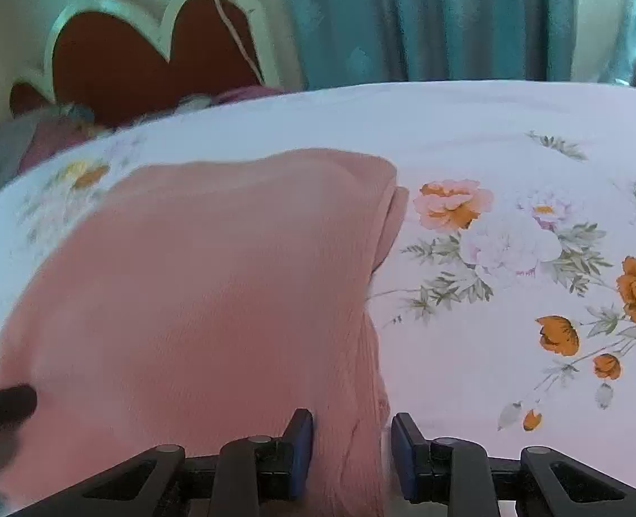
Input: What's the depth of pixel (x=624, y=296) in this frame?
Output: About 173 mm.
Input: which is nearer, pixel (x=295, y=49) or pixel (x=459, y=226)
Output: Pixel (x=459, y=226).
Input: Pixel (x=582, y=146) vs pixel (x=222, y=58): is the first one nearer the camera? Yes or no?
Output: Yes.
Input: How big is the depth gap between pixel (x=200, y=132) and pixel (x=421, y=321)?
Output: About 281 mm.
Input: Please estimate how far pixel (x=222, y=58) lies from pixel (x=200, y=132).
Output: About 1022 mm.
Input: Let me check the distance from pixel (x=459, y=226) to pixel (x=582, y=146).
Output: About 167 mm.
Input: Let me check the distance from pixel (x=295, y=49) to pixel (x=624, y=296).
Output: About 1340 mm.
